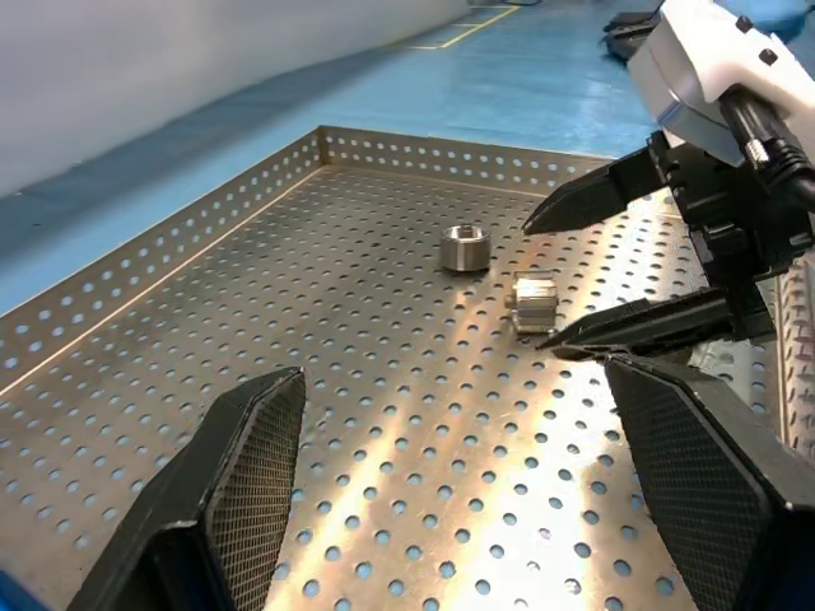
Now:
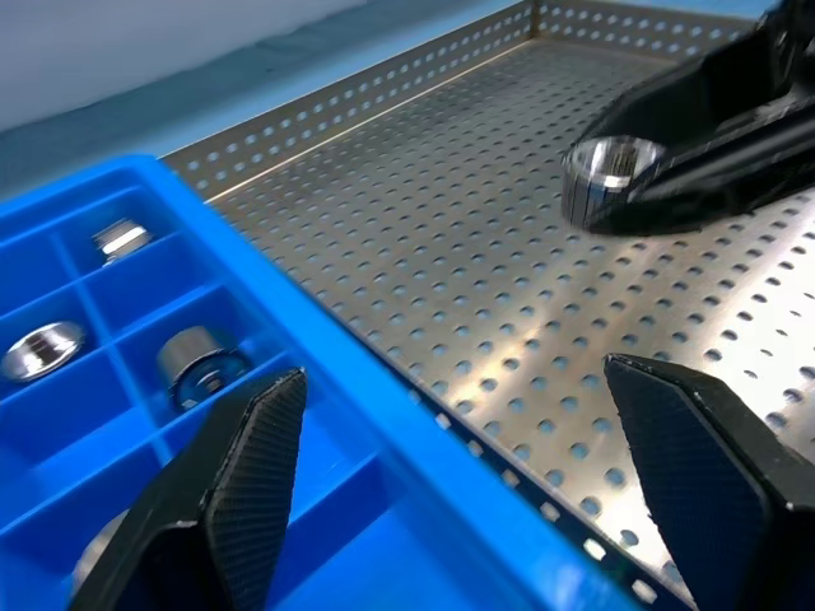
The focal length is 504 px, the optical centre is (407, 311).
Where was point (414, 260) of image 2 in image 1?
hidden
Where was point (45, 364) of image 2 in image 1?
out of view
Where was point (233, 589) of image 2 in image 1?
on the gripper
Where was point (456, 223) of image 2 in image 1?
hidden
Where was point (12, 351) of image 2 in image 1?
out of view
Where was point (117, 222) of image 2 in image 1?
out of view
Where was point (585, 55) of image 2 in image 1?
[376, 180]
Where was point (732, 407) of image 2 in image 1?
on the gripper
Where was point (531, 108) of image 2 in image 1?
[330, 245]
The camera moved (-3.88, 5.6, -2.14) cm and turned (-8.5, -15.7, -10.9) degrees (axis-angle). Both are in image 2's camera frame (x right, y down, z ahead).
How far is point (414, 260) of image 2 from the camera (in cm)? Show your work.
Same point in image 1: hidden, so can't triangulate
Estimated depth: about 29.0 cm
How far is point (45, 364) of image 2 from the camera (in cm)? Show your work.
Same point in image 1: out of view, so can't triangulate
Estimated depth: about 22.5 cm
